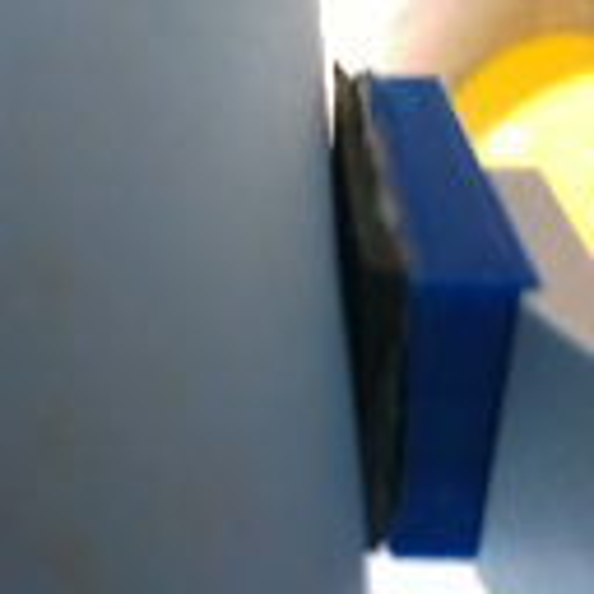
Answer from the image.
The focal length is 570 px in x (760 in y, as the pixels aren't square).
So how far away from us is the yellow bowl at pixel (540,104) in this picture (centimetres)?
Estimated at 20.0 centimetres.
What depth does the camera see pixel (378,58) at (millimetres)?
I'd estimate 191 millimetres.
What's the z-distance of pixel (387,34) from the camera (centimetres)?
Estimated at 18.7 centimetres.
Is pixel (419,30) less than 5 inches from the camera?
Nope
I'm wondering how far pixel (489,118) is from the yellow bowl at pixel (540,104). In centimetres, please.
1.7 centimetres or so.
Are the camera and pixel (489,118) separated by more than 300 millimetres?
Nope
